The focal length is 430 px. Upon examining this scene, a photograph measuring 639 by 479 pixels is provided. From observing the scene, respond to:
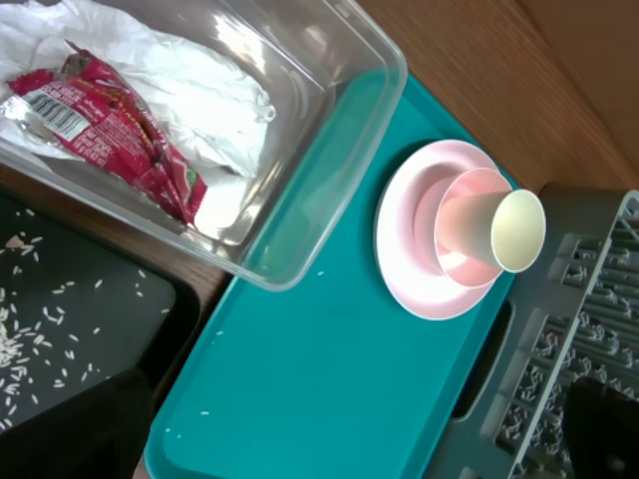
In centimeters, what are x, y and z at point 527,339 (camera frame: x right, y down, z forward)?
(23.3, 11.2, 46.2)

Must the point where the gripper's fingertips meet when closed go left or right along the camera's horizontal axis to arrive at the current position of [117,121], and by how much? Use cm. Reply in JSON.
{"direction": "left", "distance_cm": 12.7}

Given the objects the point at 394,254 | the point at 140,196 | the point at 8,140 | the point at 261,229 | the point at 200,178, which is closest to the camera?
the point at 8,140

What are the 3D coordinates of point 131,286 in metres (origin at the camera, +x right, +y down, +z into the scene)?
(-0.137, 0.035, 0.330)

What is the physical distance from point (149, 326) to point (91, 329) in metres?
0.038

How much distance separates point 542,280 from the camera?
0.477 m

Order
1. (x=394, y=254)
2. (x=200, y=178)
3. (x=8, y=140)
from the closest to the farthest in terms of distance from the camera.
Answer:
(x=8, y=140) → (x=200, y=178) → (x=394, y=254)

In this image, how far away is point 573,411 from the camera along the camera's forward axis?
8.7 centimetres

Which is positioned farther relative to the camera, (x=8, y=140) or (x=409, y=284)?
(x=409, y=284)

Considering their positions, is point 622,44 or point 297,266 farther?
point 622,44

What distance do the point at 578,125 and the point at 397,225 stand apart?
1.106 feet

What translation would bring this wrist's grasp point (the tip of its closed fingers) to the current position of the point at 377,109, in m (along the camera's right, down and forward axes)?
(0.032, -0.123, 0.201)

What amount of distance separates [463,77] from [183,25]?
11.25 inches

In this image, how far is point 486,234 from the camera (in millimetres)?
365

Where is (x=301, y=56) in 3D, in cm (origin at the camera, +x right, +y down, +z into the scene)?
(-1.4, -15.1, 35.9)

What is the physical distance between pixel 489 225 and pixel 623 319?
40.5 centimetres

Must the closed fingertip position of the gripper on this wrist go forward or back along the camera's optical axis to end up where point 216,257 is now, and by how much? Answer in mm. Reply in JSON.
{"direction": "forward", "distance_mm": 208}

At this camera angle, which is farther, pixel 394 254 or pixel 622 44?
pixel 622 44

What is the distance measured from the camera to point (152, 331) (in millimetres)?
340

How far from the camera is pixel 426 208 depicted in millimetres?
411

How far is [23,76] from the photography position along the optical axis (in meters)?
0.246

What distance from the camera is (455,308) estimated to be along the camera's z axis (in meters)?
0.457

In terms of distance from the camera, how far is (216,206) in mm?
343

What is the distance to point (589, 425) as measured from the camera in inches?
3.18

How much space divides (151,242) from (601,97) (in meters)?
0.568

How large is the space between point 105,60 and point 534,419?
478 millimetres

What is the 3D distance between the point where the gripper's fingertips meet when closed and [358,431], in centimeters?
38.2
